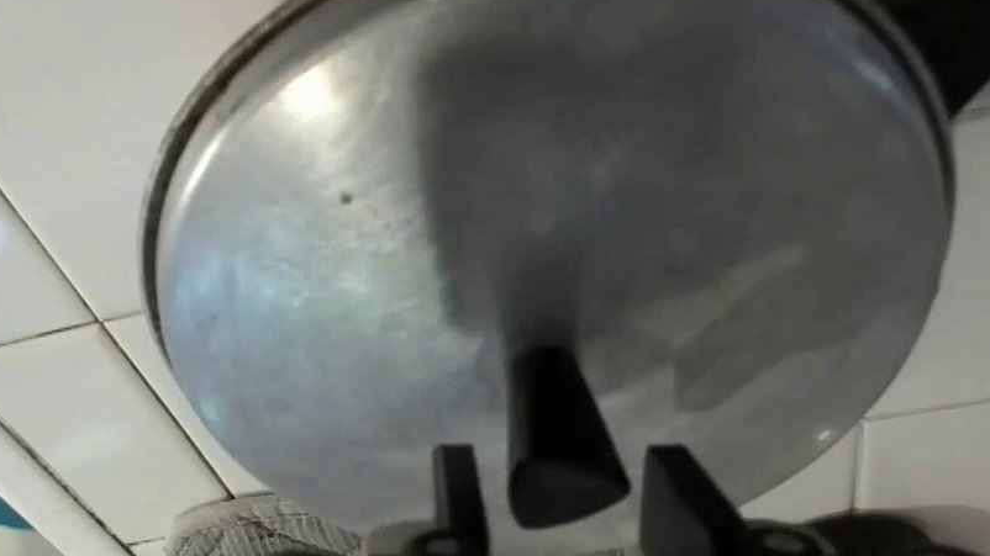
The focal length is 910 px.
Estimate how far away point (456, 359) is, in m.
0.20
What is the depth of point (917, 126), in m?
0.16
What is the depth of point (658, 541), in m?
0.16
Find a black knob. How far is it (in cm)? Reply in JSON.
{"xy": [559, 438], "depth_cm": 17.3}
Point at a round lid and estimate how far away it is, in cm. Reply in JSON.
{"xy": [335, 290], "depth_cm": 18.4}
